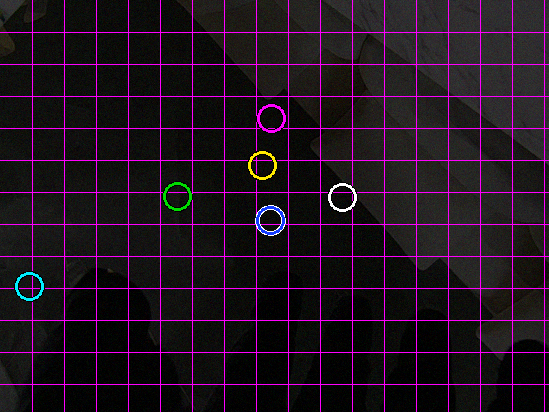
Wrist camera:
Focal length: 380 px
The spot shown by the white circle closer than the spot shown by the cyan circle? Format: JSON {"answer": true}
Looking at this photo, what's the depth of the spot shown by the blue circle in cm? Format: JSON {"answer_cm": 69.1}
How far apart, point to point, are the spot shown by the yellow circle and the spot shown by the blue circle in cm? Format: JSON {"answer_cm": 10.8}
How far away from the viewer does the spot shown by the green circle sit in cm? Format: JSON {"answer_cm": 74.8}
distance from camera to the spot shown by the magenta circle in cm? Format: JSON {"answer_cm": 75.0}
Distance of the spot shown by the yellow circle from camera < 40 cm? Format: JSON {"answer": false}
